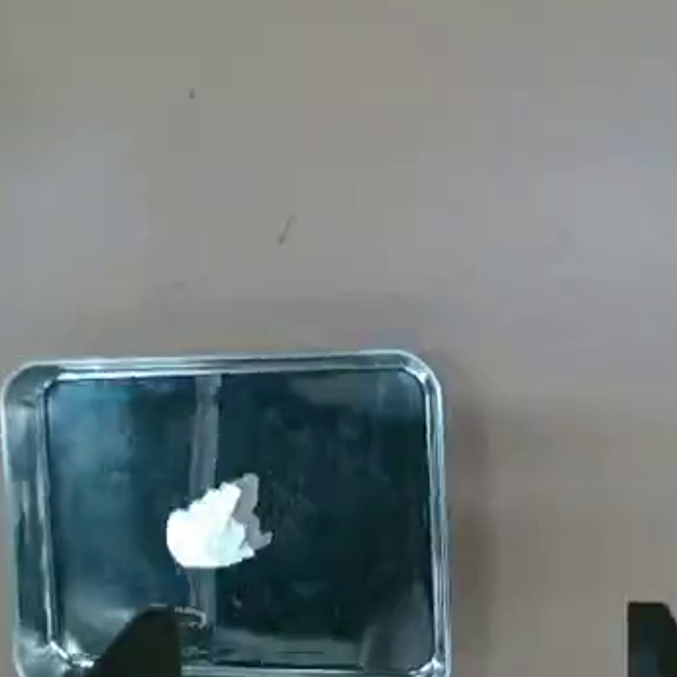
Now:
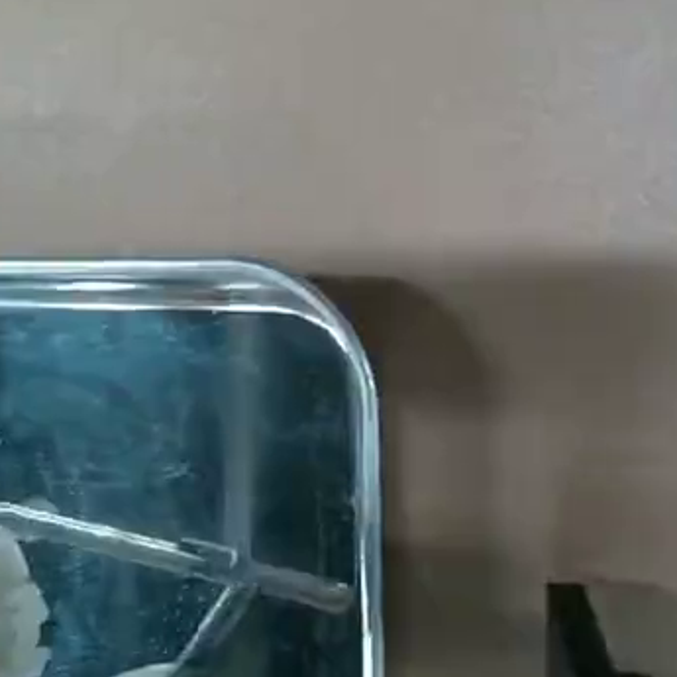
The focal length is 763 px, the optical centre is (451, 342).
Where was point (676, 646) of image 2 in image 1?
[547, 481]
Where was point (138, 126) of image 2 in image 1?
[338, 301]
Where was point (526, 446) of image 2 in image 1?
[491, 412]
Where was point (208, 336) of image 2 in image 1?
[372, 379]
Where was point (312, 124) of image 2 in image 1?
[409, 301]
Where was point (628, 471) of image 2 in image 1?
[527, 419]
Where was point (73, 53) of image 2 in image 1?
[311, 274]
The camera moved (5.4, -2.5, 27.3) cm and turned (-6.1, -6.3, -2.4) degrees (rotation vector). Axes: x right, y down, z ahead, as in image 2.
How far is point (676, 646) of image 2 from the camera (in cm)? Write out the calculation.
Match in image 1: (547, 481)
Lens distortion: small
Without the rotation = (547, 481) rotated by (6.1, 6.3, 2.4) degrees = (628, 406)
Parallax in y = 406 - 646 = -240 px
Pixels from centre = 406 - 342 = 64 px
Depth = (focal length · move down - pixels from centre · move ahead) / parallax = (763 · (-2.5) - 64 · 27.3) / (-240) = (-1907.5 - 1747.2) / (-240) = -3654.7 / (-240) = 15.2 cm
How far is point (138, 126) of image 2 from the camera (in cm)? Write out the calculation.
Match in image 1: (338, 301)
Lens distortion: small
Without the rotation = (338, 301) rotated by (6.1, 6.3, 2.4) degrees = (425, 217)
Parallax in x = 425 - 138 = 287 px
Pixels from centre = 425 - 451 = -26 px
Depth = (focal length · move right - pixels from centre · move ahead) / parallax = (763 · 5.4 - (-26) · 27.3) / 287 = (4120.2 - (-709.8)) / 287 = 4830 / 287 = 16.8 cm
